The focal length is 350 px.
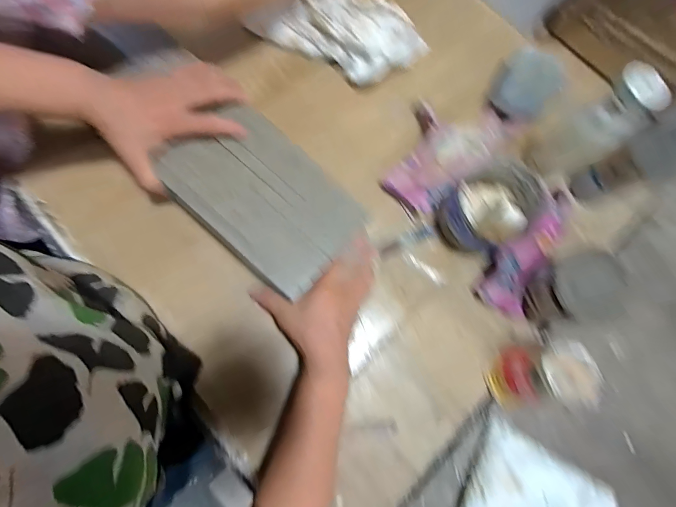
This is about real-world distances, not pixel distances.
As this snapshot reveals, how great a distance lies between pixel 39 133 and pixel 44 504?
44.2cm

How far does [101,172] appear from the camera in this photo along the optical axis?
44.6cm

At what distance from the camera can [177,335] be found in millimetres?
410

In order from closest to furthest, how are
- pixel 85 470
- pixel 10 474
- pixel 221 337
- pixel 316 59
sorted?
pixel 10 474 → pixel 85 470 → pixel 221 337 → pixel 316 59

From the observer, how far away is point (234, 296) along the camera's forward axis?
422 mm

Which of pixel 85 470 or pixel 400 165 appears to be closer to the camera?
pixel 85 470

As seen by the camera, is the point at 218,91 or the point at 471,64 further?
the point at 471,64

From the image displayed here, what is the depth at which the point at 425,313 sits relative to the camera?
17.18 inches

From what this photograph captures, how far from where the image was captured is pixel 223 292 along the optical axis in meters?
0.424

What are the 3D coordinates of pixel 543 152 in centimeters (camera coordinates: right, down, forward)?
(28.7, -14.0, 48.3)

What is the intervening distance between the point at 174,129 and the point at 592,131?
0.503m

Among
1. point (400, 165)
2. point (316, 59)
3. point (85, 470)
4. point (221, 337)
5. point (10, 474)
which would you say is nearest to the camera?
point (10, 474)

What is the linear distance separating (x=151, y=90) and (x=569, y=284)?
49.6cm

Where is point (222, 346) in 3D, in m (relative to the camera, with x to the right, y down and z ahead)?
(-0.135, 0.110, 0.408)

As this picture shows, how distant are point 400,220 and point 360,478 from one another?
313 millimetres

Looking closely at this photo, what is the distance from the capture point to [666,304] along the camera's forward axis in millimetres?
504

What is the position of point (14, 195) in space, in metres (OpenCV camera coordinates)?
(-0.416, -0.075, 0.447)

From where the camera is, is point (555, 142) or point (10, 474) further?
point (555, 142)

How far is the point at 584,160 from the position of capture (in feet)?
1.591

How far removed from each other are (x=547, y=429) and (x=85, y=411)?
1.499 ft

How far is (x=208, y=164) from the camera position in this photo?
38.3cm

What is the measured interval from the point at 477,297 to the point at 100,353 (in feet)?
1.324

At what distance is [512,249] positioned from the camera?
43.7cm
